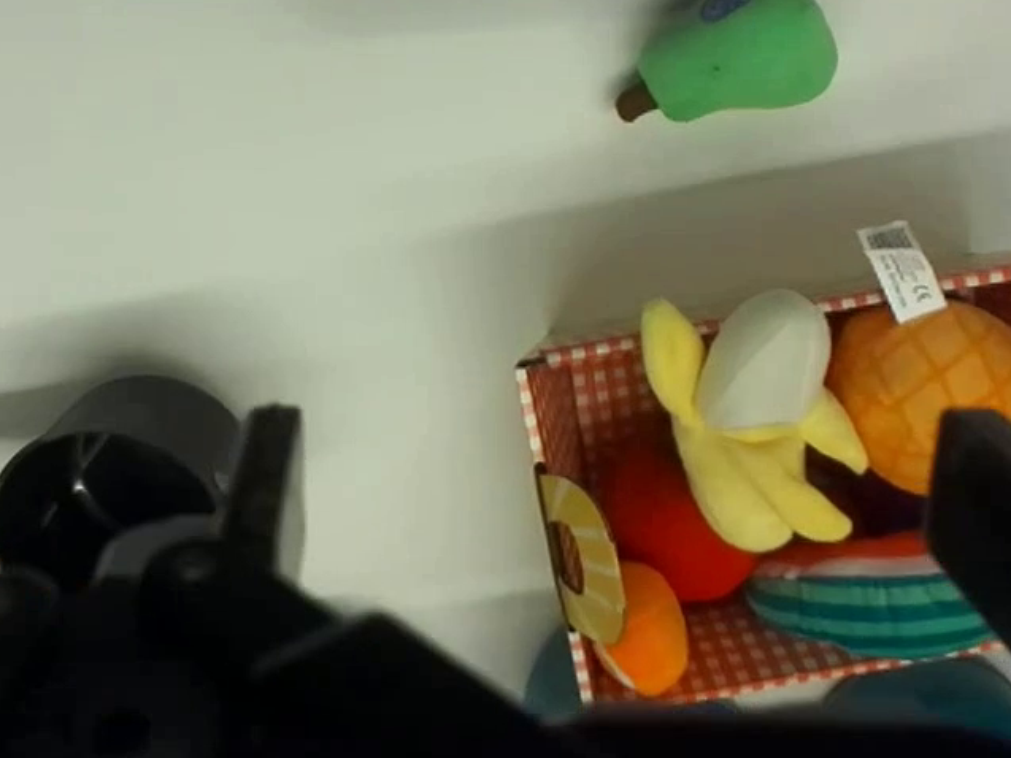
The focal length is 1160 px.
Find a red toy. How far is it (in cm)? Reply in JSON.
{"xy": [667, 538], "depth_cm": 53.7}
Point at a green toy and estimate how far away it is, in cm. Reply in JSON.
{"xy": [743, 54], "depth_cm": 51.6}
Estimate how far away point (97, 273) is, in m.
0.589
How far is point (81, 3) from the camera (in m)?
0.556
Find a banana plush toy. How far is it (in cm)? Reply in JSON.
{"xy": [751, 403], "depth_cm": 47.5}
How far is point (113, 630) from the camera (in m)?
0.113
